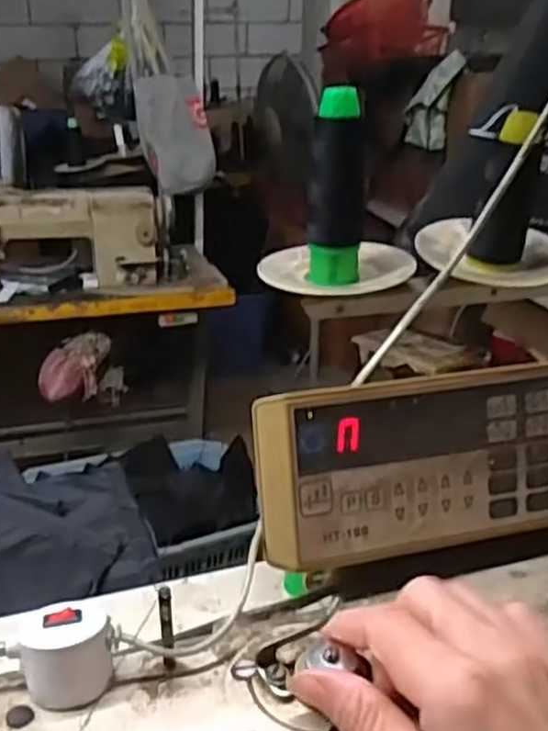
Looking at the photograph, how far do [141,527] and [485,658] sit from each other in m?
0.685

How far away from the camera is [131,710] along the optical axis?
0.895 ft

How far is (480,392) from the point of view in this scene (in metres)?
0.361

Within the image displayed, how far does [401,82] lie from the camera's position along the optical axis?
248.6 centimetres

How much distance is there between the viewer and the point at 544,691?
23.6 cm

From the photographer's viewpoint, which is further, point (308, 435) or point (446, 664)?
point (308, 435)

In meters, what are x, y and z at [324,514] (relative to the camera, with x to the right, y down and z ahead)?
(0.024, 0.071, 0.340)

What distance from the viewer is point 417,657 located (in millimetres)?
242

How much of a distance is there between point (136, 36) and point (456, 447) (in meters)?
1.600

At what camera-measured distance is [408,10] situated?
2.568m

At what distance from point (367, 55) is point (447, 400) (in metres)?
2.340

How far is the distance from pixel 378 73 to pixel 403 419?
2.401m

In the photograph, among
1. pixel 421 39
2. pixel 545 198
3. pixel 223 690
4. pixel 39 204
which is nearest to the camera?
pixel 223 690

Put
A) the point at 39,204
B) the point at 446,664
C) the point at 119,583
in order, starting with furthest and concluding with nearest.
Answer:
the point at 39,204, the point at 119,583, the point at 446,664

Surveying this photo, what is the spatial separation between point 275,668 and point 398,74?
2.488 m

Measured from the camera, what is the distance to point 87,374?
63.55 inches

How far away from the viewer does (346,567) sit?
0.363 metres

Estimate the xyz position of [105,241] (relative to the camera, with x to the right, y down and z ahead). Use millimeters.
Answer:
(-381, -278, 1627)

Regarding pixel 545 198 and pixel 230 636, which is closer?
pixel 230 636

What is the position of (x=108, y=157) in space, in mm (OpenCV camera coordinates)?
(-399, -498, 1757)

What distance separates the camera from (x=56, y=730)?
264 mm

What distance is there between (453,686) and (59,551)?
2.236 feet

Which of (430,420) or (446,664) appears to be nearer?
(446,664)
